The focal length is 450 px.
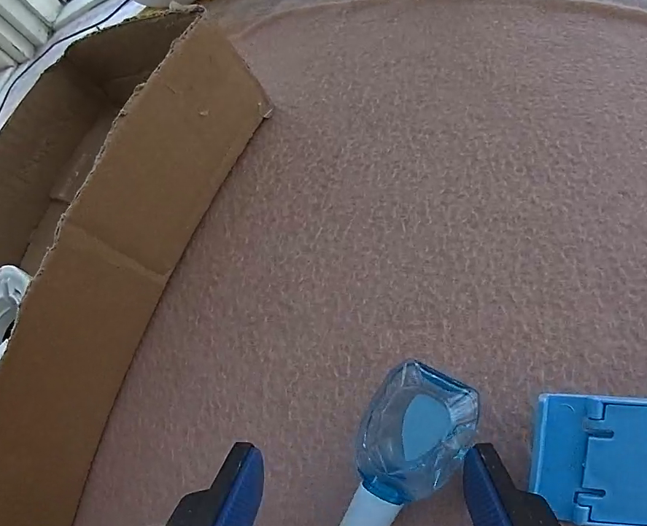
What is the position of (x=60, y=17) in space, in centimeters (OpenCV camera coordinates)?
(-40.0, -38.9, 52.5)

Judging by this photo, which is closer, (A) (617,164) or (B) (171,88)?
(A) (617,164)

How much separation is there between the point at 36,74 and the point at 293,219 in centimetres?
54.1

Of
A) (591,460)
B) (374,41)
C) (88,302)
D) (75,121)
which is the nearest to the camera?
(591,460)

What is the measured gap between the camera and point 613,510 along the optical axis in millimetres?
86

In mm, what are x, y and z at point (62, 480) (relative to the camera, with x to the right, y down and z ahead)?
(-113, 85, 150)

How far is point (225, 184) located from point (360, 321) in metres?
0.096

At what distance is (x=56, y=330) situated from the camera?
0.456ft

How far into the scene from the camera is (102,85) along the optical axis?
27.2 centimetres

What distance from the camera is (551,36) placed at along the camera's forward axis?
0.171 m

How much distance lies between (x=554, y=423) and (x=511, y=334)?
0.032m

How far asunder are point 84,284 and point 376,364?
0.106 meters

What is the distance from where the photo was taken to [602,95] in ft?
0.488

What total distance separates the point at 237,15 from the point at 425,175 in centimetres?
21.5

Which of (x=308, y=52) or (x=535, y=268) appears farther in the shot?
(x=308, y=52)

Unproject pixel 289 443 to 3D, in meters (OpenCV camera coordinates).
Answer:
(-0.012, 0.058, 0.138)

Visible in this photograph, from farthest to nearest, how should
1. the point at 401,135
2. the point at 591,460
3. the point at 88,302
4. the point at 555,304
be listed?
1. the point at 401,135
2. the point at 88,302
3. the point at 555,304
4. the point at 591,460

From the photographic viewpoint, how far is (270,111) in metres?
0.210

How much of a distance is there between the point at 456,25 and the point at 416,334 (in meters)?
0.156

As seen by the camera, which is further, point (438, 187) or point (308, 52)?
point (308, 52)

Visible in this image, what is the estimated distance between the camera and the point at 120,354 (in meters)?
0.171

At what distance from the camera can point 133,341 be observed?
0.176m

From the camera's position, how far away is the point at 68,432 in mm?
151
